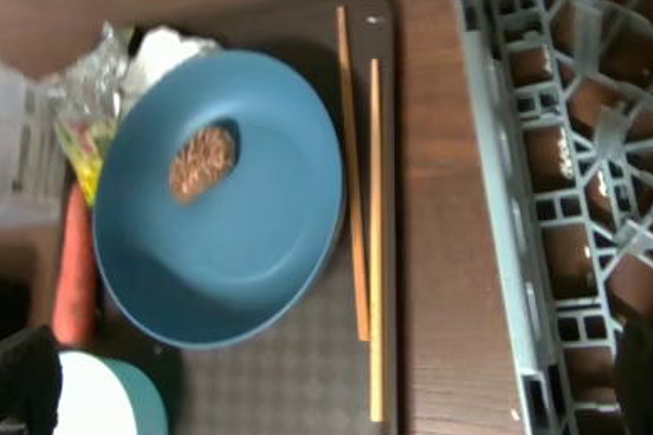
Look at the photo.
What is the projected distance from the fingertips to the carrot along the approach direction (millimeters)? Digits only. 273
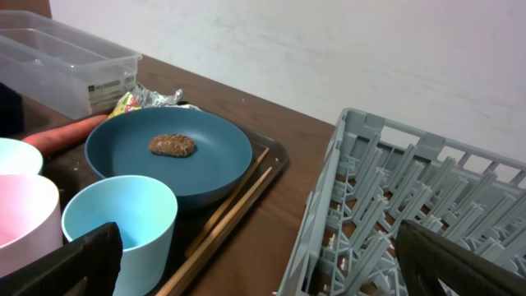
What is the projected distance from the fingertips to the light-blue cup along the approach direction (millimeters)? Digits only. 117
